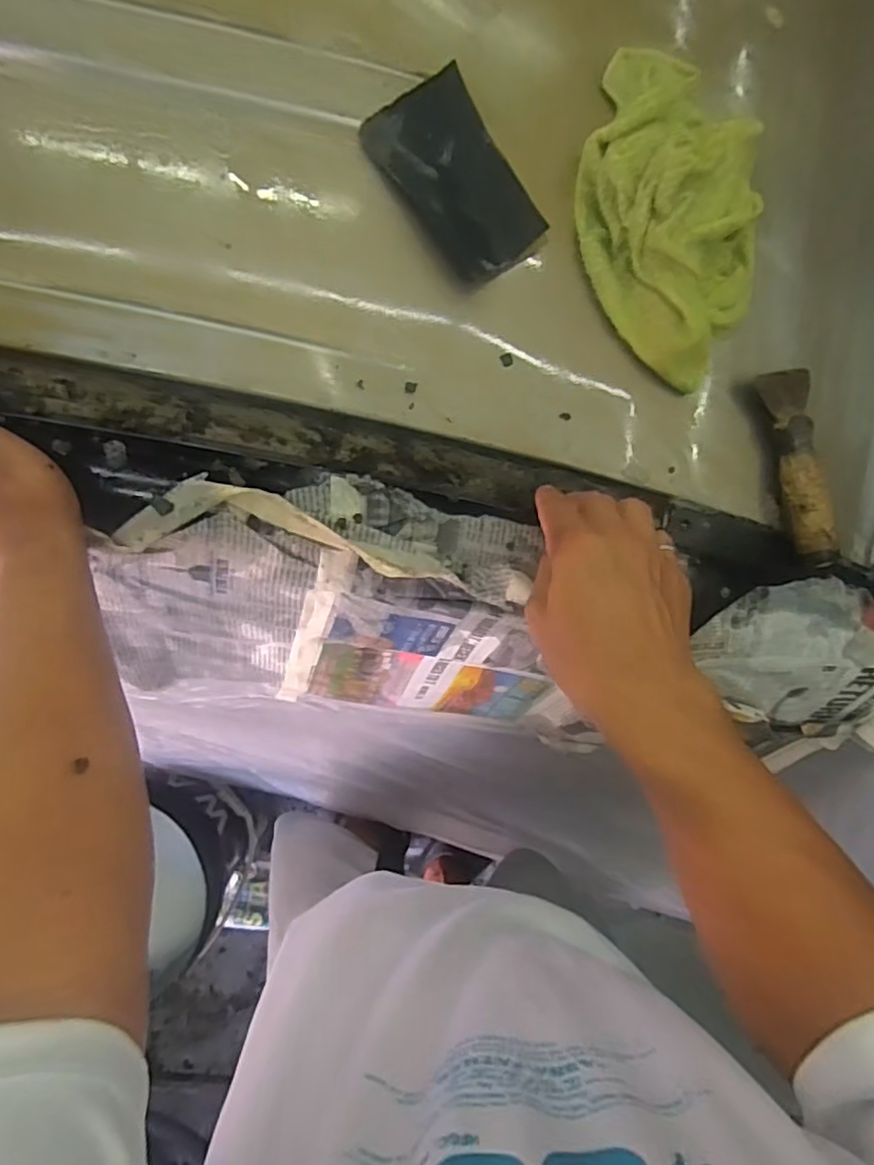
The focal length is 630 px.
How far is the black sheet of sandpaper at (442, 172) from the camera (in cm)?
38.2
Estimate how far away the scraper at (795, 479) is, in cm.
45.1
